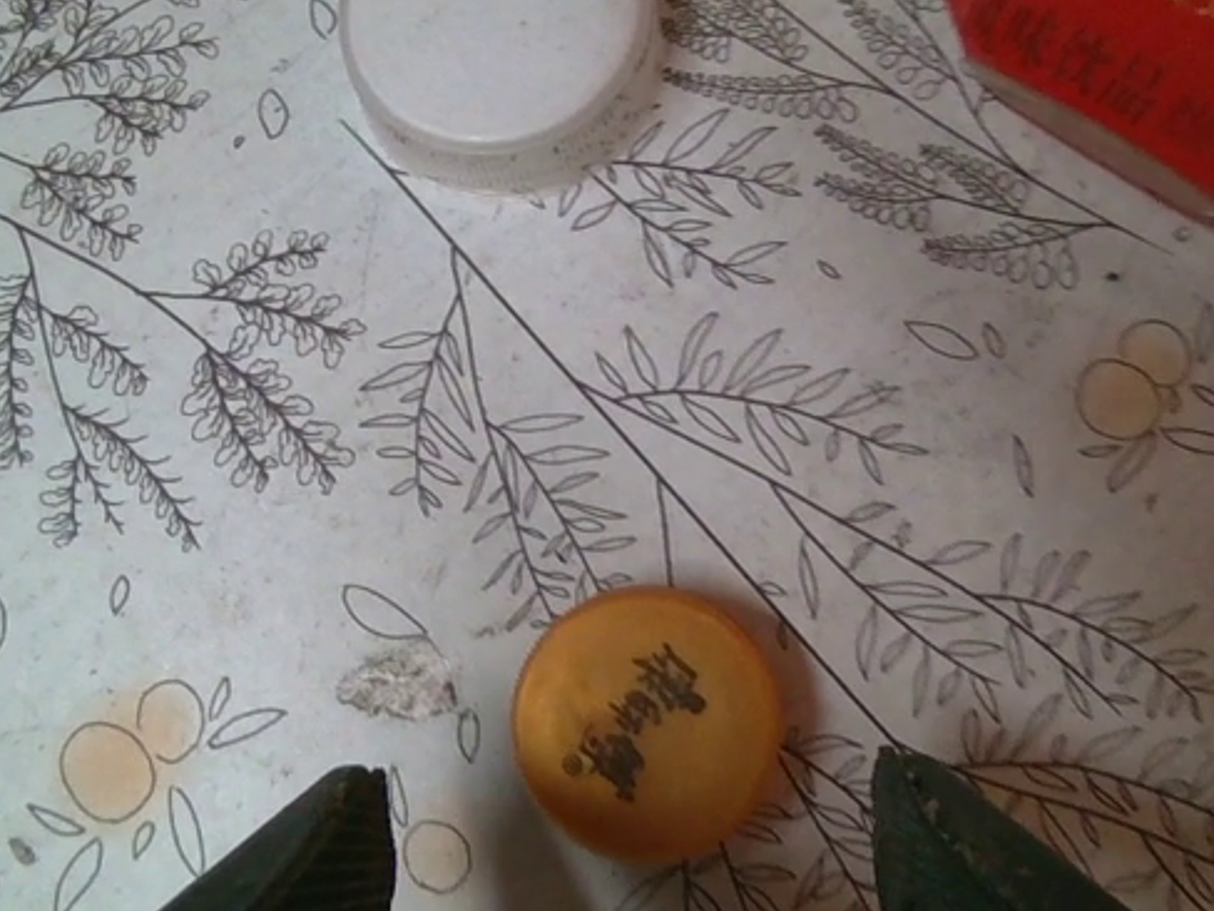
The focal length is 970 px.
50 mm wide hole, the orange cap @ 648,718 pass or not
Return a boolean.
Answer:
True
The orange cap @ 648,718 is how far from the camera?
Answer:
Approx. 102 mm
